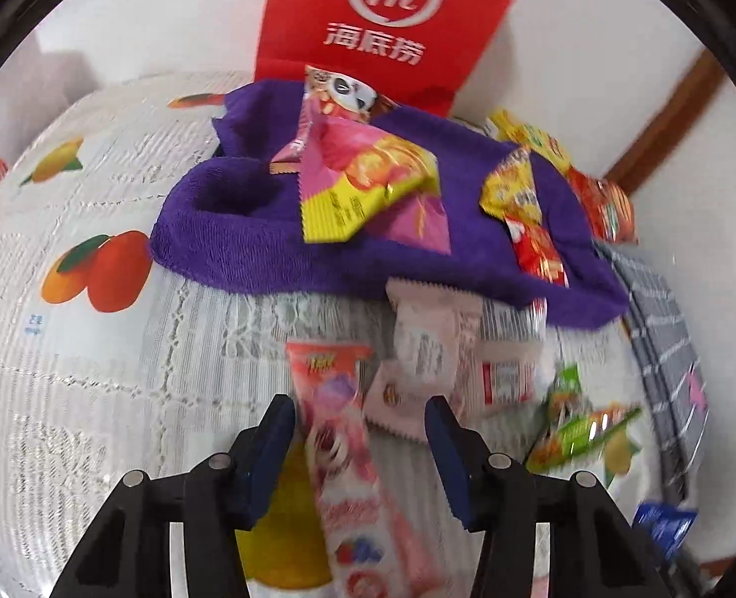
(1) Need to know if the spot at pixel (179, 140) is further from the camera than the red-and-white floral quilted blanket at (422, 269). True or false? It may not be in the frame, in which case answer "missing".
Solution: missing
(2) Give the pixel coordinates of the long pink snack packet. It may not be in the frame, in which case answer "missing".
Solution: (351, 457)
